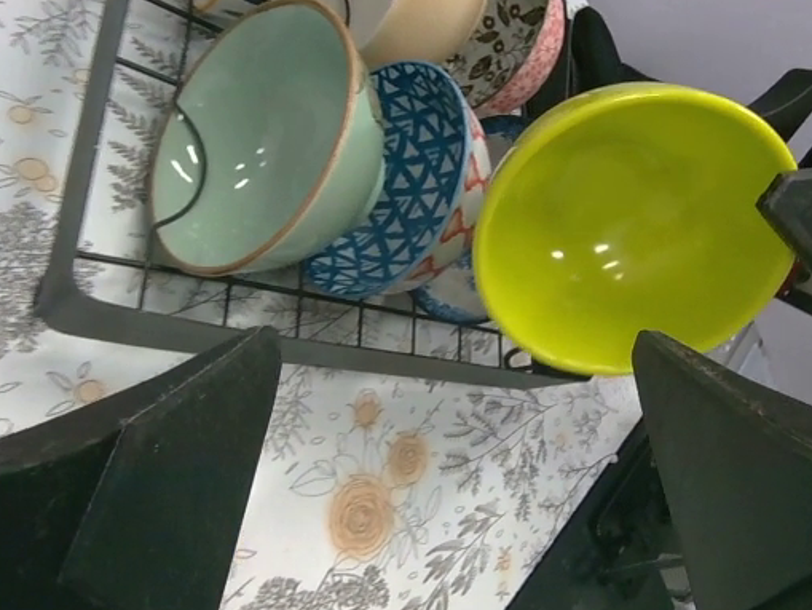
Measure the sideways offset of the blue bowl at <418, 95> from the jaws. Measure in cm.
Left 2.1 cm.
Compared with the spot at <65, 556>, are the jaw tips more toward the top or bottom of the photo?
Top.
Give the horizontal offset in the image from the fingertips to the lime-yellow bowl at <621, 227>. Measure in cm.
Right 6.3 cm.
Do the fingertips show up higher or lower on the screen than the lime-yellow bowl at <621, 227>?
Lower.
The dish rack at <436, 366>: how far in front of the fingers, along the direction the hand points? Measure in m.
0.081 m.
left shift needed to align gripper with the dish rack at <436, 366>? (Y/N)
Y.
